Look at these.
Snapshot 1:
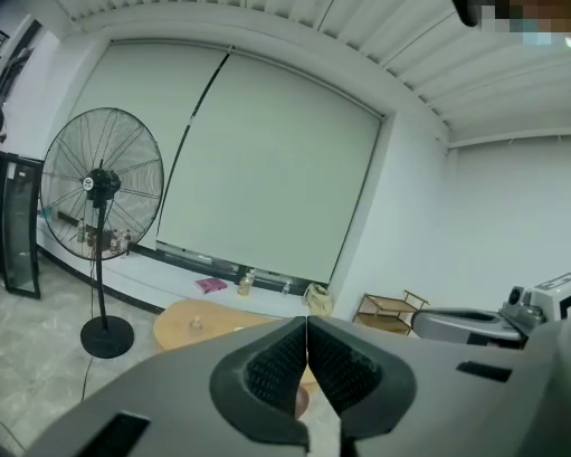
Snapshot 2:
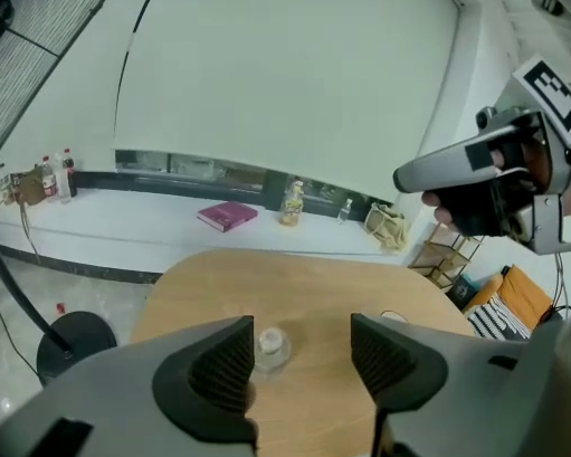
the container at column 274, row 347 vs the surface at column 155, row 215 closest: The container at column 274, row 347
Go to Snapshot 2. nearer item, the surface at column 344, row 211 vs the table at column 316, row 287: The table at column 316, row 287
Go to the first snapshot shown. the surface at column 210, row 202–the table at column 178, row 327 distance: 1.0 meters
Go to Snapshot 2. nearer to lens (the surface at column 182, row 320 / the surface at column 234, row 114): The surface at column 182, row 320
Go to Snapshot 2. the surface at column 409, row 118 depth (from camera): 0.8 meters
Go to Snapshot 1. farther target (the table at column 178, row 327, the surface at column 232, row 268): The surface at column 232, row 268
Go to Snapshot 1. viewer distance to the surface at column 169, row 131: 1.3 meters
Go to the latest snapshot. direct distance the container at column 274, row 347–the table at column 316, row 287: 0.3 meters
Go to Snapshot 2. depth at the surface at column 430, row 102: 0.8 meters
